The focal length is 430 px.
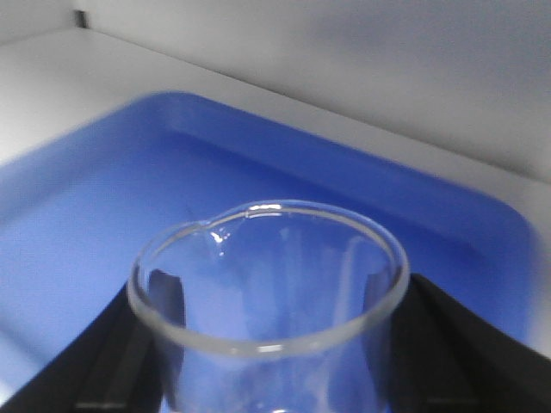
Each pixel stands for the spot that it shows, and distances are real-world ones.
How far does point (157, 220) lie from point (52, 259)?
6.8 centimetres

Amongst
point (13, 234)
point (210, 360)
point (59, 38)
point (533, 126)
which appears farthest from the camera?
point (59, 38)

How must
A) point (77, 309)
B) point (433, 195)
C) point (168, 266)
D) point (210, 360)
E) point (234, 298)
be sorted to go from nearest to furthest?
point (210, 360) → point (168, 266) → point (234, 298) → point (77, 309) → point (433, 195)

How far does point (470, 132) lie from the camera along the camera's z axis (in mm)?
410

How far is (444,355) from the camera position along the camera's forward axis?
0.079 metres

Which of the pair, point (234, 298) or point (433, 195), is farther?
point (433, 195)

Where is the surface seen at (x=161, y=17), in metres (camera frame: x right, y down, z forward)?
(-0.145, -0.225, 0.548)

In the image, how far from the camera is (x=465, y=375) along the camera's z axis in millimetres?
75

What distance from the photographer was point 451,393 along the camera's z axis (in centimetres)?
7.1

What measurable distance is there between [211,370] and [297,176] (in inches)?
11.12

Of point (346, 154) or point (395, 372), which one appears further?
point (346, 154)

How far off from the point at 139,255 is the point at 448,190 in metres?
0.221

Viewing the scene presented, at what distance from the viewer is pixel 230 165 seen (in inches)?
14.33

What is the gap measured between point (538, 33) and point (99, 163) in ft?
1.199

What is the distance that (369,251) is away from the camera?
117 mm

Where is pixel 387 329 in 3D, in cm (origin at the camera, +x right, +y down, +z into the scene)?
(2.4, 2.9, 9.0)

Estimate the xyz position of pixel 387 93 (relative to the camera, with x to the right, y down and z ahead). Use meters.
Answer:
(0.115, -0.102, 0.436)

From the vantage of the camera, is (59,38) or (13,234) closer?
(13,234)

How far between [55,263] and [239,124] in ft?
0.610

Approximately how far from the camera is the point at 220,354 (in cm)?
8.1

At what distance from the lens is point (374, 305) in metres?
0.094

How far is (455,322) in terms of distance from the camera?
8.0 cm
